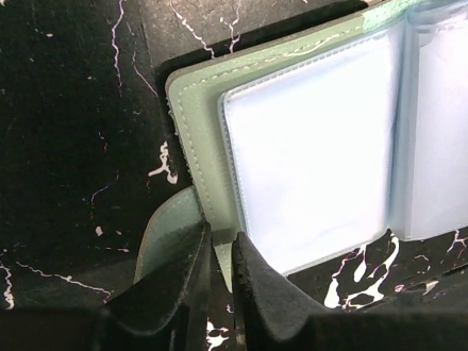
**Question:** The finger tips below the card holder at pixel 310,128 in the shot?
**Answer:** Yes.

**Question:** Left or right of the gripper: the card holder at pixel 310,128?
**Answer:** Right.

